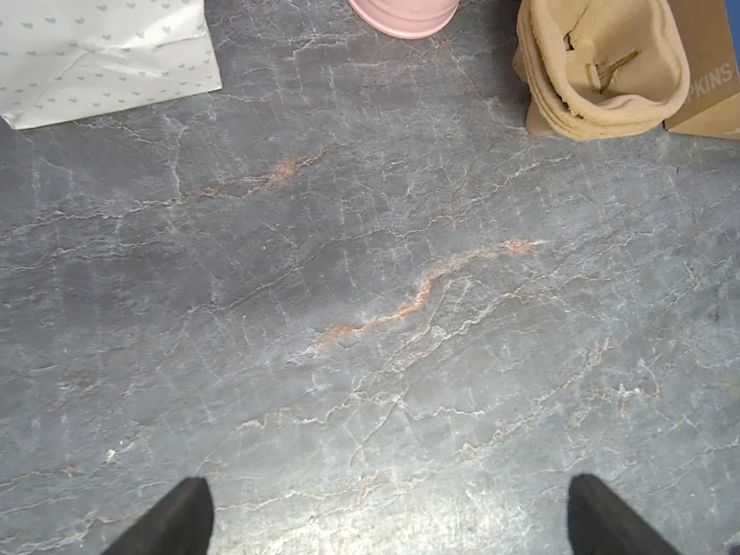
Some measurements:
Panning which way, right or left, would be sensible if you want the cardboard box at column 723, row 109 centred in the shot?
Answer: right
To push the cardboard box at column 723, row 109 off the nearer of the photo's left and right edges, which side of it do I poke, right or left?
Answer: left
